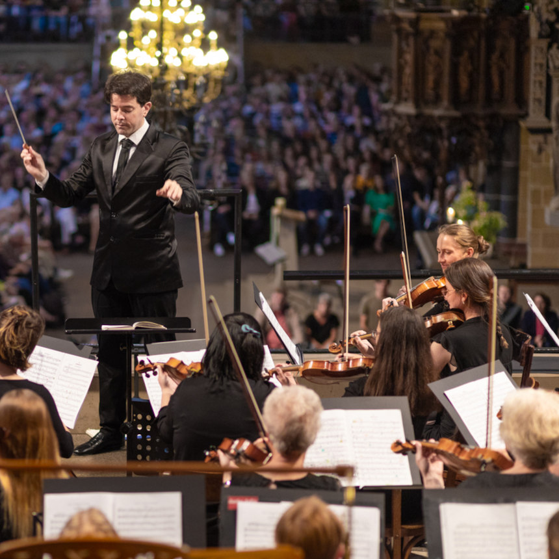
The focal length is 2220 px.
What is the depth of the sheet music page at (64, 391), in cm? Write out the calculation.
Endpoints: (94, 360), (68, 428)
True size ≈ 26.3 cm
Size in the image = √((94 - 68)² + (428 - 360)²) = 73 px
Distance from the camera = focal length · true size / size in the image = 2220 · 26.3 / 73 = 799.8 cm
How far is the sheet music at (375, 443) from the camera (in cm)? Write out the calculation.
Endpoints: (379, 409), (379, 486)
True size ≈ 24.3 cm
Size in the image = 486 - 409 = 77 px
Distance from the camera = focal length · true size / size in the image = 2220 · 24.3 / 77 = 700.6 cm
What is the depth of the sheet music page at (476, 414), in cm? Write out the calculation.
Endpoints: (475, 380), (499, 447)
True size ≈ 22.9 cm
Size in the image = √((499 - 475)² + (447 - 380)²) = 71 px
Distance from the camera = focal length · true size / size in the image = 2220 · 22.9 / 71 = 716.0 cm
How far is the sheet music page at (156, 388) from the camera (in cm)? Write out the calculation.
Endpoints: (137, 357), (202, 357)
True size ≈ 23.9 cm
Size in the image = 202 - 137 = 65 px
Distance from the camera = focal length · true size / size in the image = 2220 · 23.9 / 65 = 816.3 cm
